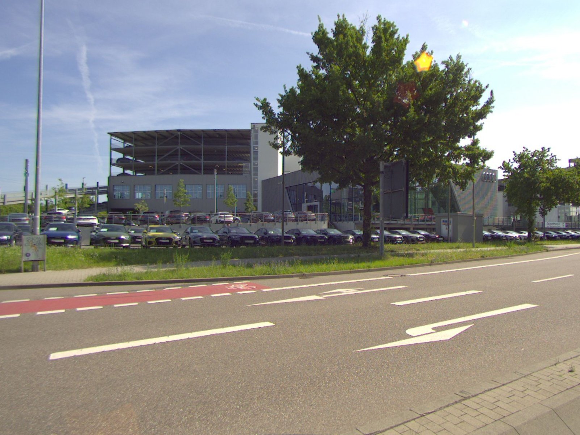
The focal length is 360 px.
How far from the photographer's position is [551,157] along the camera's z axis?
111 feet

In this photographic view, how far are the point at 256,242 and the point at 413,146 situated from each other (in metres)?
10.6

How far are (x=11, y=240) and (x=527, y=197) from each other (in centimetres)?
4038

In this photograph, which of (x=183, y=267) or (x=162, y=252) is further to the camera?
(x=162, y=252)

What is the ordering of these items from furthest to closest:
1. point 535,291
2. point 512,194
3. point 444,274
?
1. point 512,194
2. point 444,274
3. point 535,291

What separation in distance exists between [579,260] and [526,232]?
20235 mm

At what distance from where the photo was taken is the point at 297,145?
61.0 ft

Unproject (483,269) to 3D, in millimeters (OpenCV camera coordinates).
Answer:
(7022, 1825, 12751)

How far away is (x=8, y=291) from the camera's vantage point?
9.22 meters

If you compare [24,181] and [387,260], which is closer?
[387,260]

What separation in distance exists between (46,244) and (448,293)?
1601 centimetres

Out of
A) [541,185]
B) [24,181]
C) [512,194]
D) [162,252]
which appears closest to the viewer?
[162,252]

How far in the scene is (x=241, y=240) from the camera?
22.9m

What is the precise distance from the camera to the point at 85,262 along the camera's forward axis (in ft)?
46.0

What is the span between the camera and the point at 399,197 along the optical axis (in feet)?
55.2

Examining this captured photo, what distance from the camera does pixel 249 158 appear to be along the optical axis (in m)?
79.1

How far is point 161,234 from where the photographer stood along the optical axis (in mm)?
20625

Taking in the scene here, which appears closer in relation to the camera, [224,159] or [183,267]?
[183,267]

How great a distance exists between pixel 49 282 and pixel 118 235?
9287 millimetres

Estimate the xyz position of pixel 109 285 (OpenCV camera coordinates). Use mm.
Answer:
(-5281, 1921, 10572)

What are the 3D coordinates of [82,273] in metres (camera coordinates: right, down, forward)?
(-6.76, 1.76, 11.82)

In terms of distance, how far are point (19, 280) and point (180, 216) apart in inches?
1014

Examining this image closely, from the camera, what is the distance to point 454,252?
18827mm
